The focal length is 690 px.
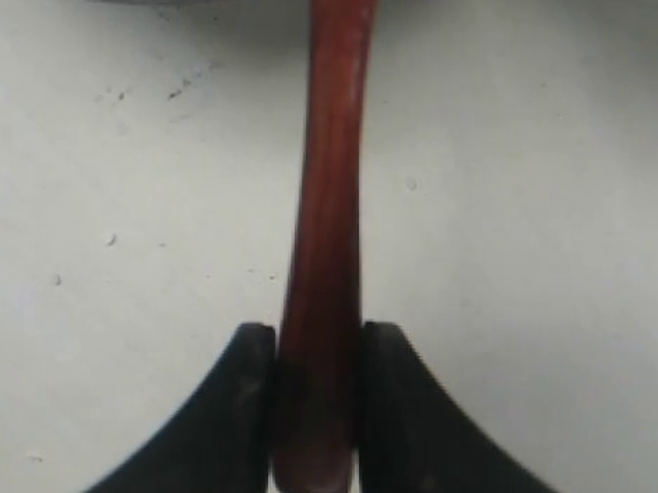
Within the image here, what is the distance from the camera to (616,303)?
10.40 inches

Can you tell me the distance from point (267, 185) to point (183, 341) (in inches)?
2.65

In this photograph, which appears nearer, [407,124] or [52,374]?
[407,124]

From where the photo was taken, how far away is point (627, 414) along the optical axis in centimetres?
30.3

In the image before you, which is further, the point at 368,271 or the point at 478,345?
the point at 478,345

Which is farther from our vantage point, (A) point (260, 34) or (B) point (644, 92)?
(B) point (644, 92)

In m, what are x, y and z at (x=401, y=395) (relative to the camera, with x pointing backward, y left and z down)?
(-0.092, -0.010, 0.019)

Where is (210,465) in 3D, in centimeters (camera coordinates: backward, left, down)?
(-7.6, 1.3, 2.3)

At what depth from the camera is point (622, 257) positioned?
0.823ft

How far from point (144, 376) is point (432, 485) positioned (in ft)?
0.626

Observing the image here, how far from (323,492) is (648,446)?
25.4cm

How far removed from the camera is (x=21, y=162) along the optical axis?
0.193 m

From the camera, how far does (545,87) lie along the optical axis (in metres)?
0.206

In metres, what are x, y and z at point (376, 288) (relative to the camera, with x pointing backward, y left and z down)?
(-0.242, -0.017, 0.015)

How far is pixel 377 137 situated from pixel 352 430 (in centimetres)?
11.3

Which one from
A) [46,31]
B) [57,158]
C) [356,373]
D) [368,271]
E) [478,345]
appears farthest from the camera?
[478,345]

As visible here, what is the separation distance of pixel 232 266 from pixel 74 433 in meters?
0.092

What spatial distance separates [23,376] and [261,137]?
0.119 meters

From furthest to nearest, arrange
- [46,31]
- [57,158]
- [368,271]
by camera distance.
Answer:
[368,271], [57,158], [46,31]

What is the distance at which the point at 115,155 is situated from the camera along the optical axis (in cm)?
19.6

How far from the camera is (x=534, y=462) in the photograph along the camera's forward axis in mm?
314

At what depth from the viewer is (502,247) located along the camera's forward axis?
240mm

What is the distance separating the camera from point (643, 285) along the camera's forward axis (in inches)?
10.27
